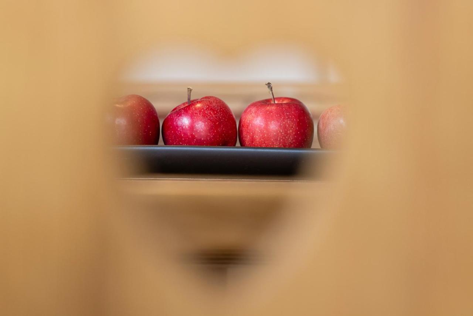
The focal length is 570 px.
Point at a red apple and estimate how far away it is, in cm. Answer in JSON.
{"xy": [200, 123], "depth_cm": 58.4}
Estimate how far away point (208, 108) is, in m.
0.588
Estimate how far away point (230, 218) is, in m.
0.287
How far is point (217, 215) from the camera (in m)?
0.289
